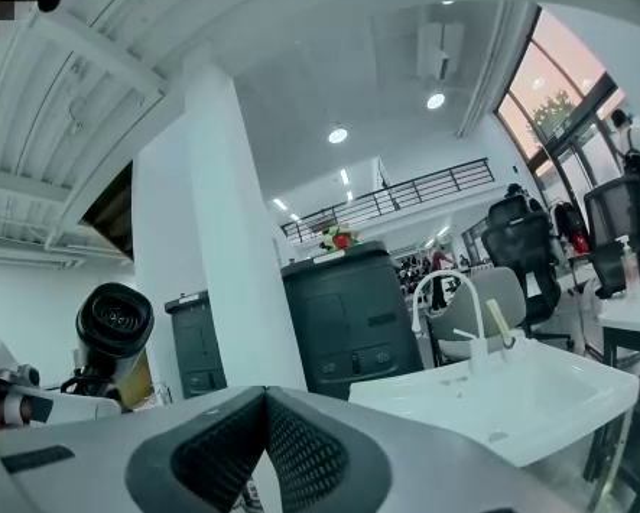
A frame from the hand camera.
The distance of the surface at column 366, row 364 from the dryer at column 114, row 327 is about 926mm.
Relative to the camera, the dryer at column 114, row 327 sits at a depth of 124mm.
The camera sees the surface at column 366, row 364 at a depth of 872mm.
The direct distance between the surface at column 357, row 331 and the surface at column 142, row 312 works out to 864mm.
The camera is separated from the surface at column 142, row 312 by 150mm.
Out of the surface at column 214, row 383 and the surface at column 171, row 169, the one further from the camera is the surface at column 171, row 169.
